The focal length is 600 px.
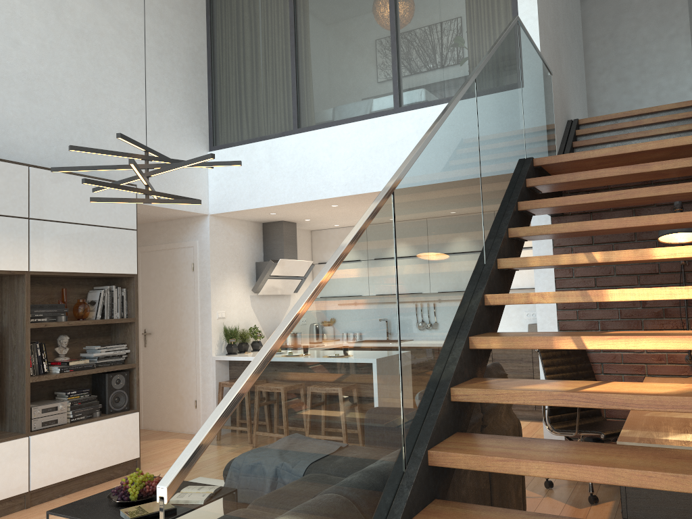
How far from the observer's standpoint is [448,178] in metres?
2.54

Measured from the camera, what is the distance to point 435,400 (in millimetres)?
2209

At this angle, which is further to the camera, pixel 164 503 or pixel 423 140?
pixel 423 140

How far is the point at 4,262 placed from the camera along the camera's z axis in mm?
4225

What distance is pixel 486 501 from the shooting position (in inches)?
115

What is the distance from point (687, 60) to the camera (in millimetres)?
8002

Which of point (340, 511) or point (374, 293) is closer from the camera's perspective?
point (340, 511)

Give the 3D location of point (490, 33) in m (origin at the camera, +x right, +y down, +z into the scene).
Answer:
(1.25, -1.95, 5.18)

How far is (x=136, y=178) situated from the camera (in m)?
3.48

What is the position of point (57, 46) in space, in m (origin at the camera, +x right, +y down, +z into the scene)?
(-2.45, -1.82, 5.10)

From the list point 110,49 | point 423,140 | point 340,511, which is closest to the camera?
point 340,511

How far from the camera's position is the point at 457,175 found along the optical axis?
8.68 ft

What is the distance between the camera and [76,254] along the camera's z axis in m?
4.73

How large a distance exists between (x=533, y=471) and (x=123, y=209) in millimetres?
4282

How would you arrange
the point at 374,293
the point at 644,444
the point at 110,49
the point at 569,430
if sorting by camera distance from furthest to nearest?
the point at 110,49 → the point at 569,430 → the point at 644,444 → the point at 374,293

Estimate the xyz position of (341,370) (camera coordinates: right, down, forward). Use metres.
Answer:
(-0.01, 0.31, 1.65)

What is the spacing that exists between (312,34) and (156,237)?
2.90 metres

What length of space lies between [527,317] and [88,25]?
561cm

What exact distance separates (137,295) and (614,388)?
13.8ft

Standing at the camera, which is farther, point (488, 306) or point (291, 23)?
point (291, 23)

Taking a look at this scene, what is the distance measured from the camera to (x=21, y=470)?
13.9 feet

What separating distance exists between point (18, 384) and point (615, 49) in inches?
329

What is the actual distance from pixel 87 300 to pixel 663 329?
4.58 m
